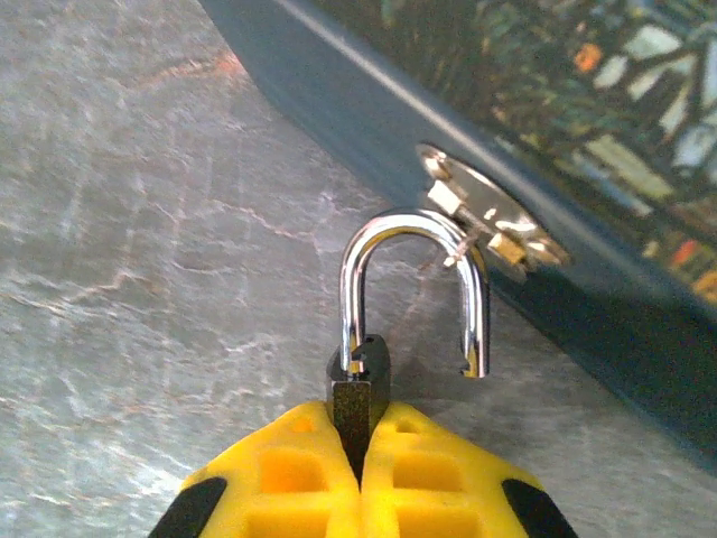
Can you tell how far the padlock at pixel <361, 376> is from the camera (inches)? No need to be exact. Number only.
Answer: 3
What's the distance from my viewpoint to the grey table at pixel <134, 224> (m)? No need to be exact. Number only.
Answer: 0.13
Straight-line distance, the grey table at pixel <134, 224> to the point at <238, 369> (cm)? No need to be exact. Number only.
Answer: 5
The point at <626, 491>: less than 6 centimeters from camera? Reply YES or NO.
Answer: NO
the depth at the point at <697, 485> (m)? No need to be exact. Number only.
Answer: 0.10
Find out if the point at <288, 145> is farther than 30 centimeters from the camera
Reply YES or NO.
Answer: NO
